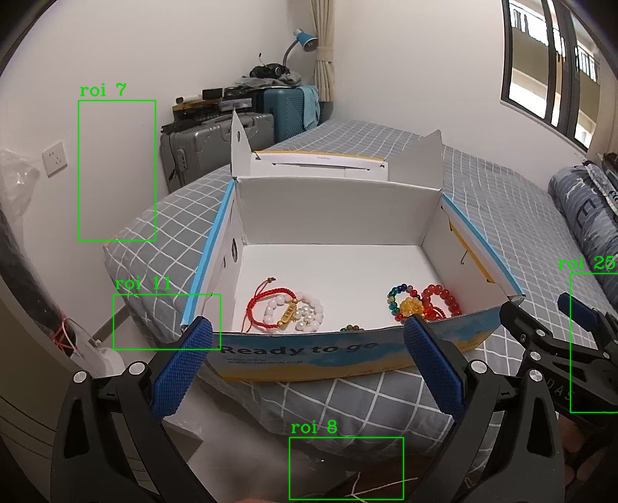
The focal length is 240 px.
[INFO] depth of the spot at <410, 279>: 35.1 centimetres
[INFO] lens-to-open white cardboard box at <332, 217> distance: 36.5 centimetres
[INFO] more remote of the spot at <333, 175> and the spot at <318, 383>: The spot at <333, 175>
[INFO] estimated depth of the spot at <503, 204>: 70.0 centimetres
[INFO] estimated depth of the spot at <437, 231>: 36.2 centimetres
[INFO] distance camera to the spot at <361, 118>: 121.6 centimetres
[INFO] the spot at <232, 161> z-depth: 31.4 centimetres
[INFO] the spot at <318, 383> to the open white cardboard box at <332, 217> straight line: 24.0 centimetres
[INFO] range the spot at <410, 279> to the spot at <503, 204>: 75.6 centimetres
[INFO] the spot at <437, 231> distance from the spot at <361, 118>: 114.4 centimetres
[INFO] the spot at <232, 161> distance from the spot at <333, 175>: 29.6 centimetres
